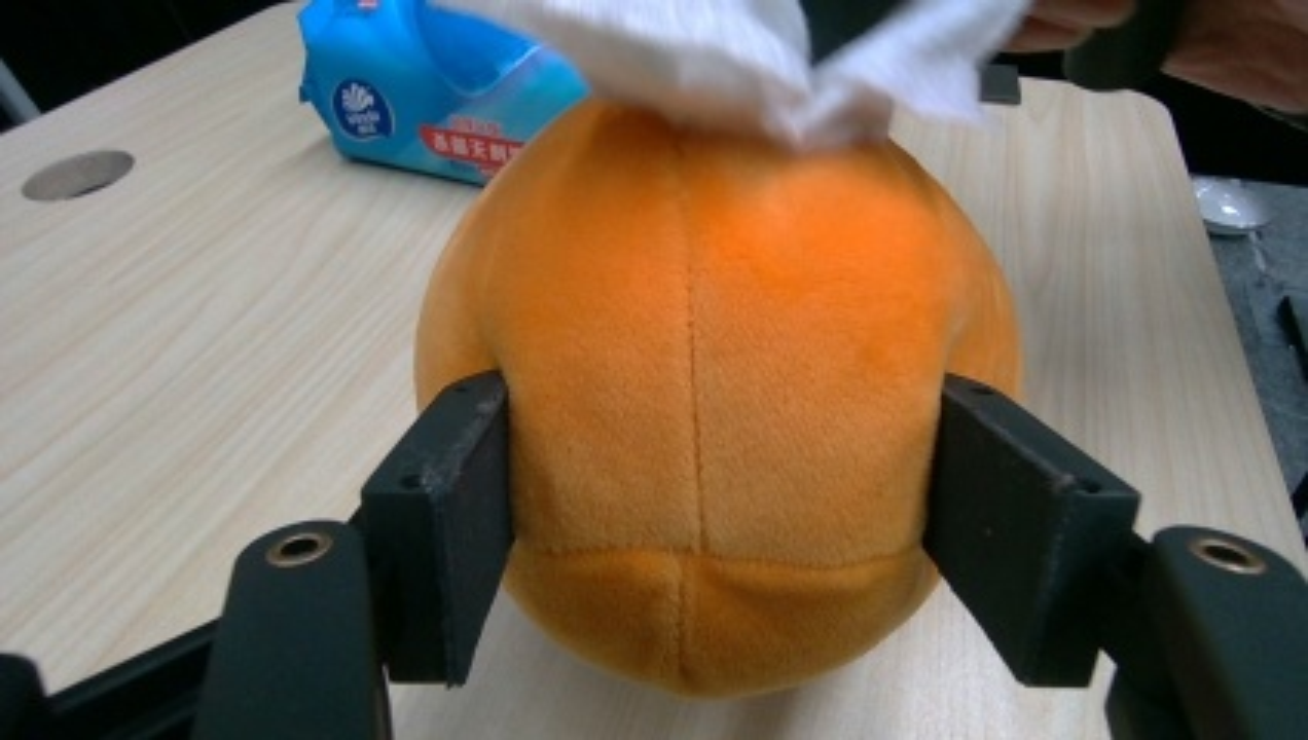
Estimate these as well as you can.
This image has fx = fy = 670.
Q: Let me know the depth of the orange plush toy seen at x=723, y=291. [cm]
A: About 7.7 cm.
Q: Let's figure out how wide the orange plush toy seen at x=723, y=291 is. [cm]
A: About 7.4 cm.
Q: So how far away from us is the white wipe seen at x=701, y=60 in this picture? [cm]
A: About 8.3 cm.
